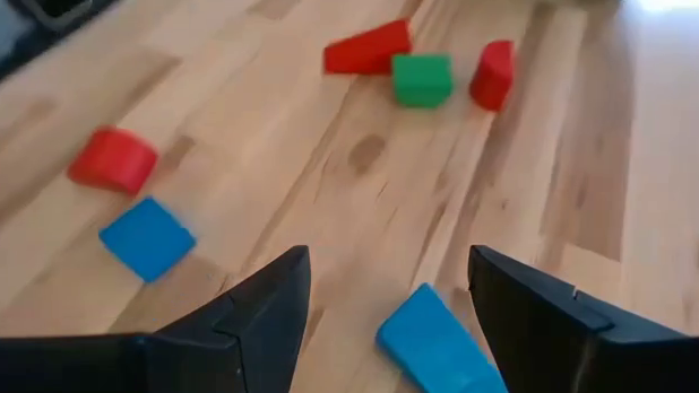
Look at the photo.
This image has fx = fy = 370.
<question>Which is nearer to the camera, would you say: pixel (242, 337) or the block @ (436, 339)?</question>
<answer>Pixel (242, 337) is closer to the camera.</answer>
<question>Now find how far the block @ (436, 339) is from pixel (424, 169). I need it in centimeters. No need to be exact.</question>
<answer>Roughly 10 cm.</answer>
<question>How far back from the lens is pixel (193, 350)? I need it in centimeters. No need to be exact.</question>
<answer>The camera is 5 cm from pixel (193, 350).</answer>
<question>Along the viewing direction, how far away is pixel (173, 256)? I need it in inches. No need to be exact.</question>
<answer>Roughly 7 in from the viewpoint.</answer>
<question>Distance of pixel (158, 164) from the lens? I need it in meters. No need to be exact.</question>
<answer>I'd estimate 0.22 m.</answer>
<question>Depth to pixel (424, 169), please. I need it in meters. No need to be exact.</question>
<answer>The depth is 0.22 m.</answer>
